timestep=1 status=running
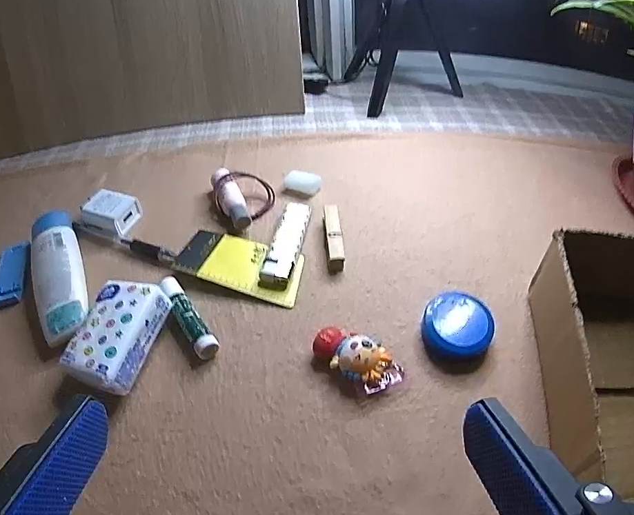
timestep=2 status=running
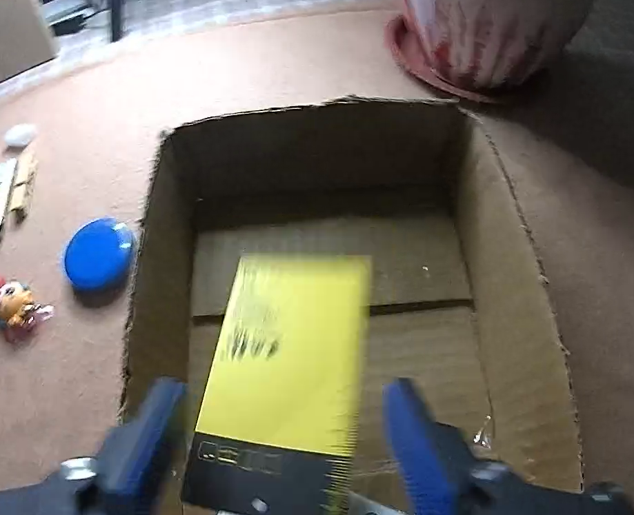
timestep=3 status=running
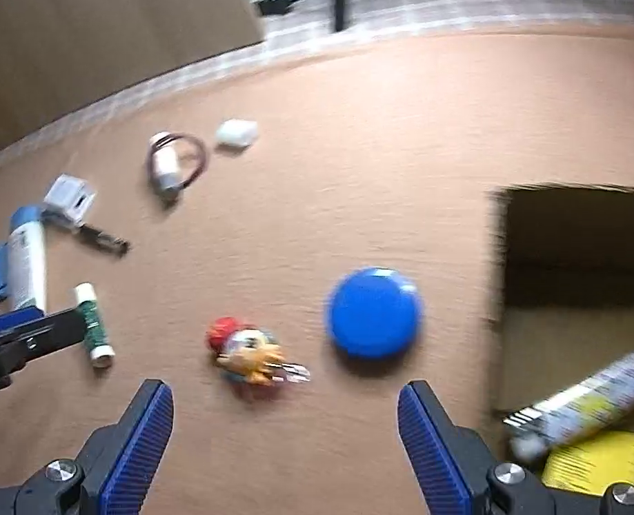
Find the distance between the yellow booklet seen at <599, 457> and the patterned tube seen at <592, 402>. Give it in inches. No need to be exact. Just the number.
1

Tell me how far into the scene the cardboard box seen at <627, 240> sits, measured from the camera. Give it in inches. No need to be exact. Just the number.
7

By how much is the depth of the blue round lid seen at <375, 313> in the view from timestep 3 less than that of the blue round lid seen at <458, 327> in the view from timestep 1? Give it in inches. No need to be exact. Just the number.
2

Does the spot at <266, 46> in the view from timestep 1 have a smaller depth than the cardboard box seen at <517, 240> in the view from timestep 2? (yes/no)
no

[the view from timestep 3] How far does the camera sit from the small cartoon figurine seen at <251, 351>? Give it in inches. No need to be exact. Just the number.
8

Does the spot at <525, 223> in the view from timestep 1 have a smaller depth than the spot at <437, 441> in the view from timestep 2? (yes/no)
no

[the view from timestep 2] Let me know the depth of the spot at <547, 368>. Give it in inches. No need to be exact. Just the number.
6

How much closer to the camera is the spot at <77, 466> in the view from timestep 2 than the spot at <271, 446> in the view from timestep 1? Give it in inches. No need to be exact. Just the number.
6

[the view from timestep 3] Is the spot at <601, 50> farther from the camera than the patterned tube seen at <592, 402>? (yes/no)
yes

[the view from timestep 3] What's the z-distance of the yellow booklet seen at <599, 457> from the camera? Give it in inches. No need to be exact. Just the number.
6

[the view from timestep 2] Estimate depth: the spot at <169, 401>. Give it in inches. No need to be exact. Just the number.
4

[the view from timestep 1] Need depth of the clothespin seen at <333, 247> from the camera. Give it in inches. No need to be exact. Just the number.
12

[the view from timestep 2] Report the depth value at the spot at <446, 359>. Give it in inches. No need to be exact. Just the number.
8

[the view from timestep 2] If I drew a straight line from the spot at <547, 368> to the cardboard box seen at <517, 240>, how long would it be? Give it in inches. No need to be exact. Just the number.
2

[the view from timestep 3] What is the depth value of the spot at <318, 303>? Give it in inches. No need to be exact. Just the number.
9

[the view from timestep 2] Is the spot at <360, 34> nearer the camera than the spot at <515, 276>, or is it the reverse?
spot at <515, 276>

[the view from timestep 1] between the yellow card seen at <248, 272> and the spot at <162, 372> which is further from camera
yellow card seen at <248, 272>

